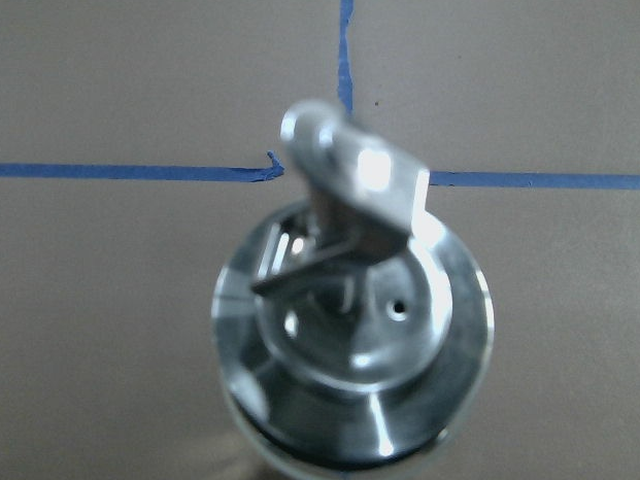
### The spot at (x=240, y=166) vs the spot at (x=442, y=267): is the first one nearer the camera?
no

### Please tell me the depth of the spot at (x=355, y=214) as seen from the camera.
approx. 91 mm

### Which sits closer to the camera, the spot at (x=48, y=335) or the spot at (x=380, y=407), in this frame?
the spot at (x=380, y=407)

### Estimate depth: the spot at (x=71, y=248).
approx. 272 mm

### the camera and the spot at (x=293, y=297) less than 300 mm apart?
yes

